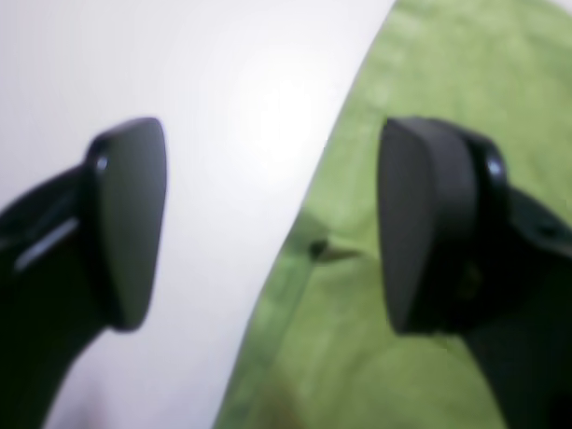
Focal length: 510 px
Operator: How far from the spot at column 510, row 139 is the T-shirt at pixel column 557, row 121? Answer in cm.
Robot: Straight line: 3.0 cm.
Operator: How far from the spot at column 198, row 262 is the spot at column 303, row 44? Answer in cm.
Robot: Straight line: 12.7 cm.
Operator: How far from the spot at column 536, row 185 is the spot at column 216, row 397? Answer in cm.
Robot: Straight line: 17.6 cm.
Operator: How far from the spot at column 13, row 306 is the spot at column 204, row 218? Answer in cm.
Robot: Straight line: 15.4 cm.
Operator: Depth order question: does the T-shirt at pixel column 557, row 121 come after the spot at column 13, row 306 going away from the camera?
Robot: Yes.
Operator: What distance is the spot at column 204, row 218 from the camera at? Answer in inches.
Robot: Somewhere near 8.8 in.
